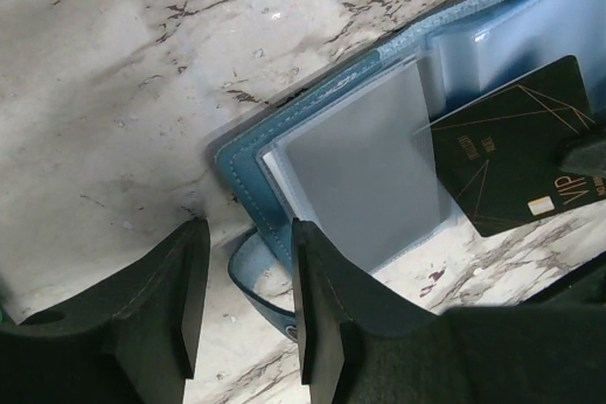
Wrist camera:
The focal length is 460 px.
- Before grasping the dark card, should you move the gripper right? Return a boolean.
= True
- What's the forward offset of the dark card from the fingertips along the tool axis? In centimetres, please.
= 3.1
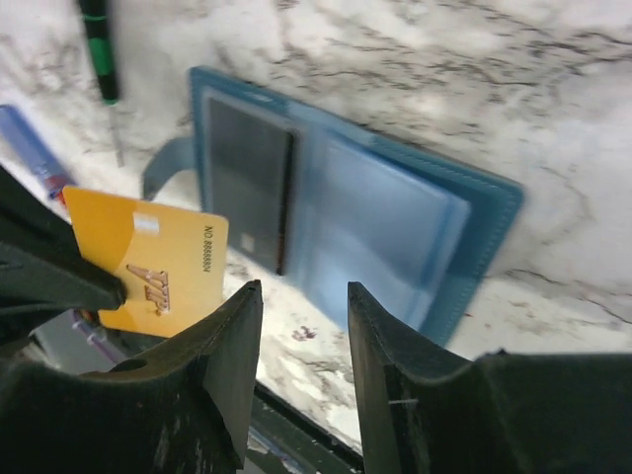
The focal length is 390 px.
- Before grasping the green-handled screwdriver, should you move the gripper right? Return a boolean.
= False
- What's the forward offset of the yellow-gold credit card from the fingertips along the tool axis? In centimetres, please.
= 0.8
